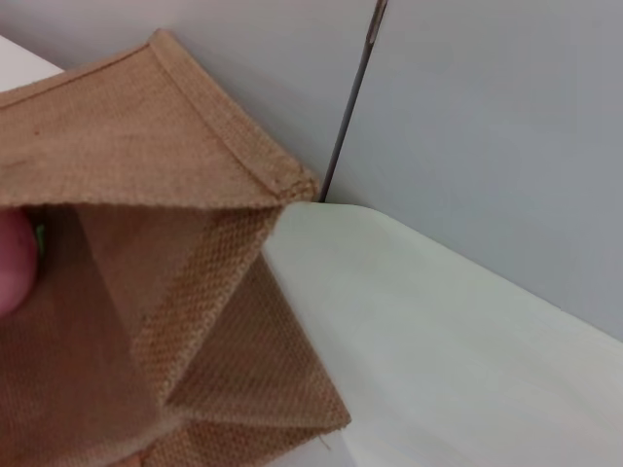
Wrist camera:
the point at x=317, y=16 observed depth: 12 in
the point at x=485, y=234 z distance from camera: 14 in
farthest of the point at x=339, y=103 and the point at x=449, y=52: the point at x=339, y=103
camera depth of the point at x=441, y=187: 14 in
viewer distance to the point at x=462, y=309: 14 in
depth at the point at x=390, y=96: 12 in
